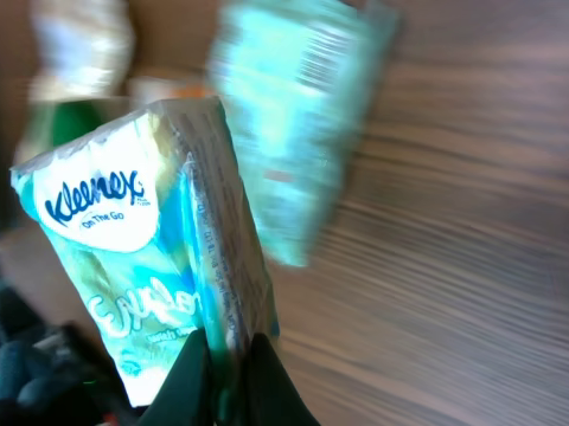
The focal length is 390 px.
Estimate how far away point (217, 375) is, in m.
0.082
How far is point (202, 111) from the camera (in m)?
0.093
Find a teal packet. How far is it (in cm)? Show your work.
Location: (133, 199)
Opposite edges: (107, 124), (234, 396)
Span in pixels = √((234 - 107)² + (396 - 124)²) = 300 px
True span ≈ 6.4 cm
Depth = focal length × true span / span in pixels = 390 × 6.4 / 300 = 8.3 cm
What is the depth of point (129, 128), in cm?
7.9
